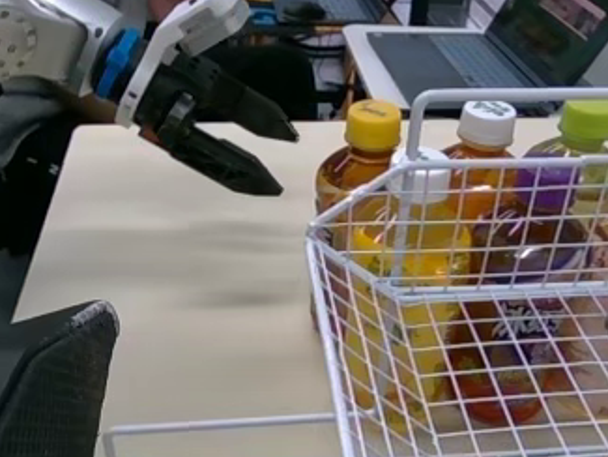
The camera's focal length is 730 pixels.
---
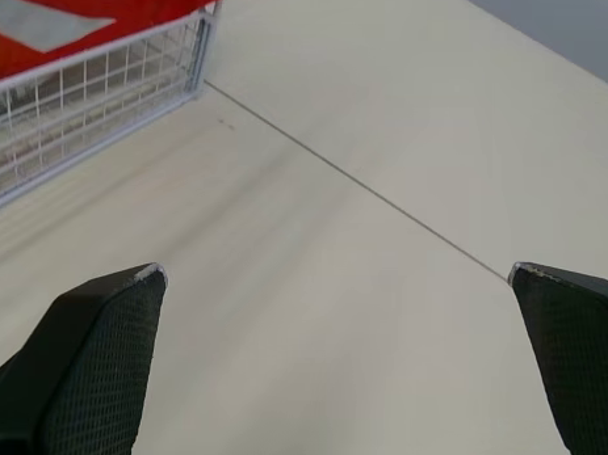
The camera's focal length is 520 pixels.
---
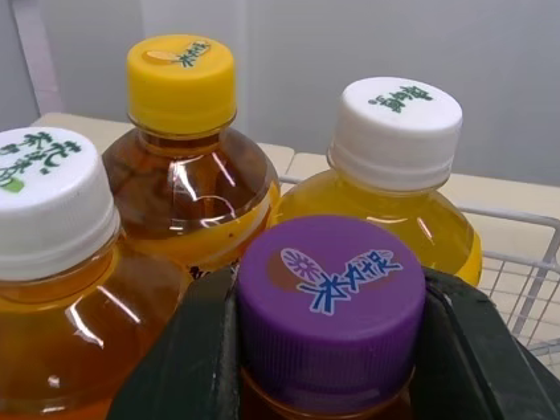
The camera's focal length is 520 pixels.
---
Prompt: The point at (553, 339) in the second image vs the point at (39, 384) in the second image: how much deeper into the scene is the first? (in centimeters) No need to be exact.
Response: 3 cm

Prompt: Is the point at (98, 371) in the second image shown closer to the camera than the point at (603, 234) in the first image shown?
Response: yes

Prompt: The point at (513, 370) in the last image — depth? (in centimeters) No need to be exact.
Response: 6 cm

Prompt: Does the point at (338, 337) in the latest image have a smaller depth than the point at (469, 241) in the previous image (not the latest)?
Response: yes

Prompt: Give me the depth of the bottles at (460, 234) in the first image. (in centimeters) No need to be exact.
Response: 36 cm

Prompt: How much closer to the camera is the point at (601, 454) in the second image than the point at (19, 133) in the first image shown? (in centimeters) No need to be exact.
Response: 100 cm

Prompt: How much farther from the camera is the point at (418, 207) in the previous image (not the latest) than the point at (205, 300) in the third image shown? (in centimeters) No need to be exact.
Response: 27 cm

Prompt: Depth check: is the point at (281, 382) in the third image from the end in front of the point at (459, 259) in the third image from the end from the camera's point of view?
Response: no

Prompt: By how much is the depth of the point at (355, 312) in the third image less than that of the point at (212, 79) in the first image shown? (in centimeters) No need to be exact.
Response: 39 cm

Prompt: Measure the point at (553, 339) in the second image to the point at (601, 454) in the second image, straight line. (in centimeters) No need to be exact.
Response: 2 cm

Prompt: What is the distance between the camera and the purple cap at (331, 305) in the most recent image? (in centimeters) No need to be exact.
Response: 8 cm

